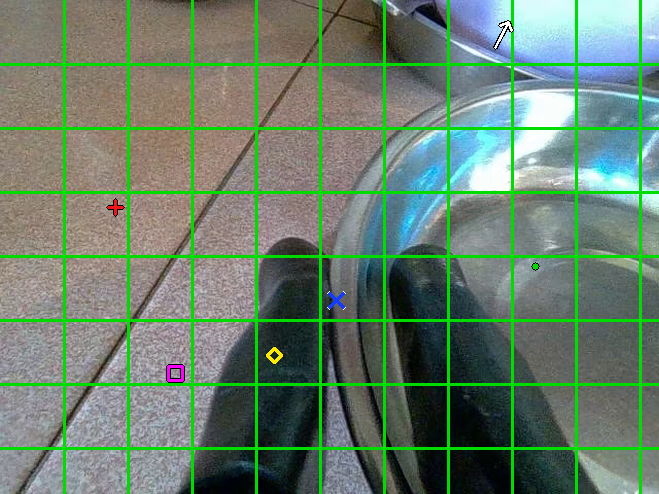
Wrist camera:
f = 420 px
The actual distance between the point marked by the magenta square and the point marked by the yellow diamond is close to 5.4 centimeters.
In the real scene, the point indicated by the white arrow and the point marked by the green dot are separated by 9.4 centimeters, point to point.
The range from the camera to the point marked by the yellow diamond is 6.3 centimeters.
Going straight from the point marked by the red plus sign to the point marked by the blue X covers 8.4 centimeters.
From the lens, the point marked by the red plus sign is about 13.0 centimeters away.
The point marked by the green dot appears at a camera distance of 13.9 centimeters.
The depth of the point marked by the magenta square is 10.4 centimeters.
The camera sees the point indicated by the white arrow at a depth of 15.6 centimeters.
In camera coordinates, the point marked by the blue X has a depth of 8.8 centimeters.
